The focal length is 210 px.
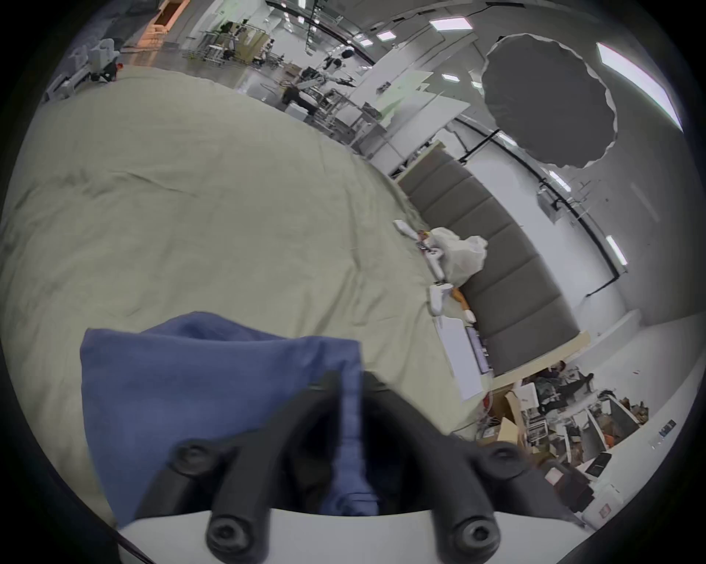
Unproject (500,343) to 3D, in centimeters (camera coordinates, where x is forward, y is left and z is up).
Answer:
(59.9, -51.8, -21.7)

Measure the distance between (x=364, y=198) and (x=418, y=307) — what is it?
0.360 metres

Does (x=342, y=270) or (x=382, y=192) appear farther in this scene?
(x=382, y=192)

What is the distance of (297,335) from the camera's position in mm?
213

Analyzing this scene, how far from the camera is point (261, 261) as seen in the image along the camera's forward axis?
0.232 m

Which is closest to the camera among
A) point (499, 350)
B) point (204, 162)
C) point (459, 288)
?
point (204, 162)

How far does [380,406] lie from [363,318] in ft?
0.752

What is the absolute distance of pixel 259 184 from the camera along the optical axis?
12.03 inches

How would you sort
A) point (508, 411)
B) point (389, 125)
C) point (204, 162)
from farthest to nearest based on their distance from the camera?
point (389, 125)
point (508, 411)
point (204, 162)

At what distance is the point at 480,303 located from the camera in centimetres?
68.4

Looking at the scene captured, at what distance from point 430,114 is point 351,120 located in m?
2.271

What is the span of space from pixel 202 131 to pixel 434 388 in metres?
0.664

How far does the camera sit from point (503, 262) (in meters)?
0.641

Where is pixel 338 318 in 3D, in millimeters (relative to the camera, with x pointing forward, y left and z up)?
(268, 20, -47)

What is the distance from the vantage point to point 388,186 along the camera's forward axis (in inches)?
34.51

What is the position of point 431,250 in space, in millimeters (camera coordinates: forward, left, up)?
(696, -275, 114)

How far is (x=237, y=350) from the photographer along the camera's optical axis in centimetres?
13.7

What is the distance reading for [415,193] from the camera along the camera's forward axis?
3.313ft

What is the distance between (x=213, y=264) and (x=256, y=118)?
1.869ft

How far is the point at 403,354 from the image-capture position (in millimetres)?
316

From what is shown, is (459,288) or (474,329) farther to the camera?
(459,288)

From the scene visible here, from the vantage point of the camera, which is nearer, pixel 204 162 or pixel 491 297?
pixel 204 162

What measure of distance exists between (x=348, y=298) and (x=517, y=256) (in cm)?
68.4
